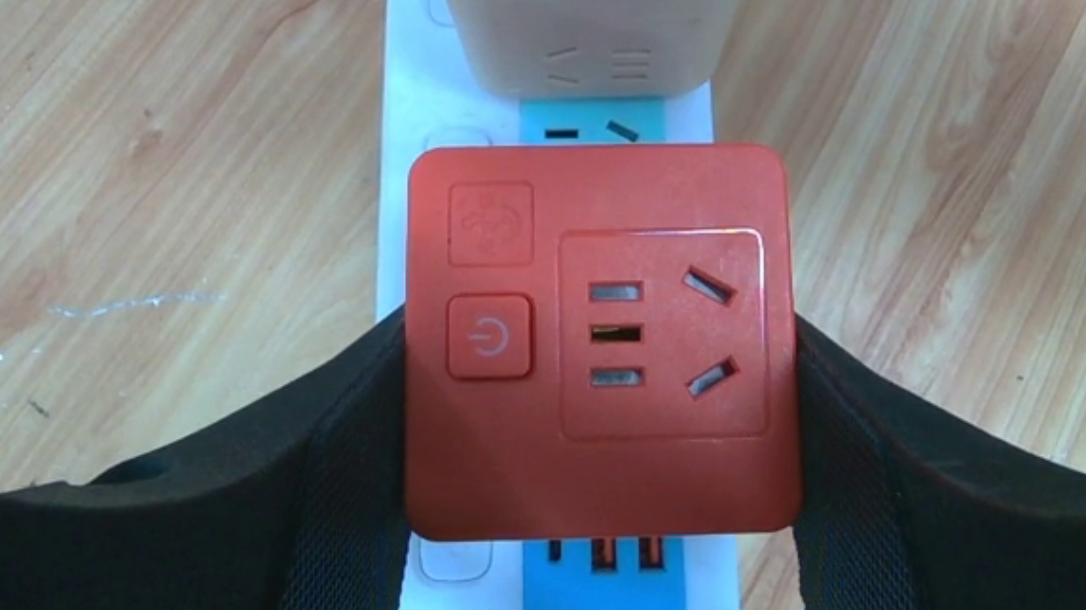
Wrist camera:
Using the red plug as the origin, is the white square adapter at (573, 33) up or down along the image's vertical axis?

up

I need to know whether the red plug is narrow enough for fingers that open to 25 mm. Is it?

no

